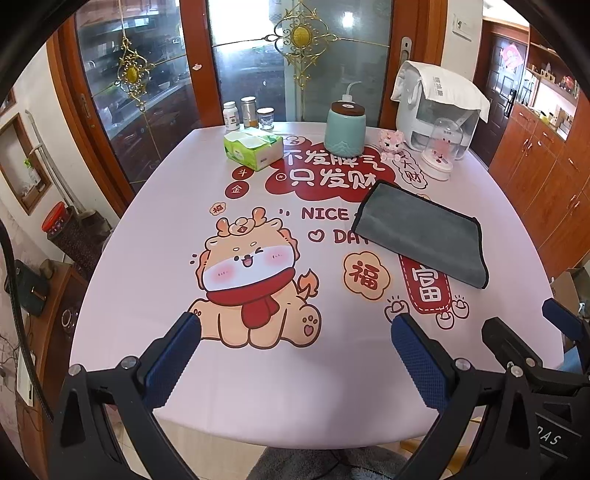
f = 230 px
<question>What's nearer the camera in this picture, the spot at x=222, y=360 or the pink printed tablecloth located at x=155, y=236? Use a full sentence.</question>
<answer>Comparing how far the spot at x=222, y=360 and the pink printed tablecloth located at x=155, y=236 are from the camera, the nearer is the spot at x=222, y=360.</answer>
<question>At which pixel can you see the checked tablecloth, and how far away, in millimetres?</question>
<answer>I can't find the checked tablecloth in this picture.</answer>
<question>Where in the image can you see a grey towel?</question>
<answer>x=420, y=231</answer>
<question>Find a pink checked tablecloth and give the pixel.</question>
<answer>I don't see any pink checked tablecloth in this image.</answer>
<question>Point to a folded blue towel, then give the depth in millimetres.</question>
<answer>This image doesn't seem to have a folded blue towel in it.</answer>
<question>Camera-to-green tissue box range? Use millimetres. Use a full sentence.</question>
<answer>The green tissue box appears at a camera distance of 491 millimetres.</answer>
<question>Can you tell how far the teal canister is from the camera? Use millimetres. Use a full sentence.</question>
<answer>The teal canister has a depth from the camera of 498 millimetres.</answer>
